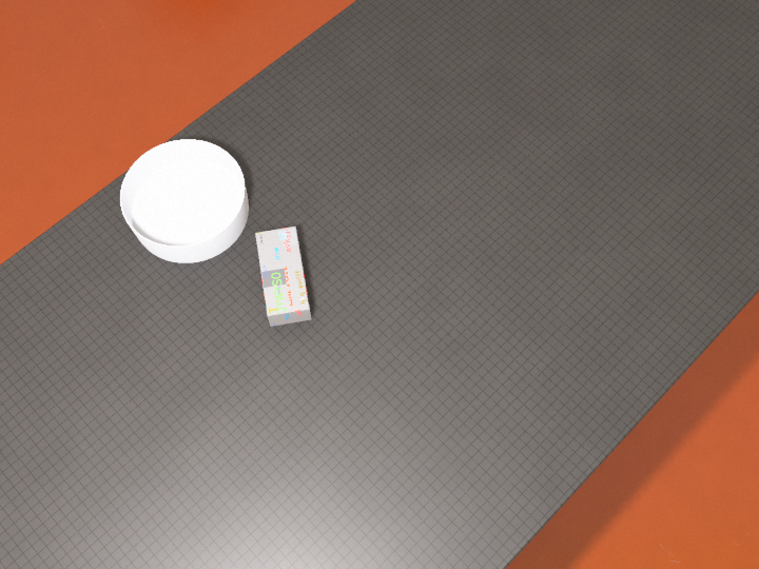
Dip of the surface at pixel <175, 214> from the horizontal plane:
0 degrees
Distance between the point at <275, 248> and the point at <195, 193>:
128 millimetres
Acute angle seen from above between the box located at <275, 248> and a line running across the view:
79 degrees
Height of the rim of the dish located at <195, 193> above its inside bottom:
36 millimetres
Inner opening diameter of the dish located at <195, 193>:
131 millimetres
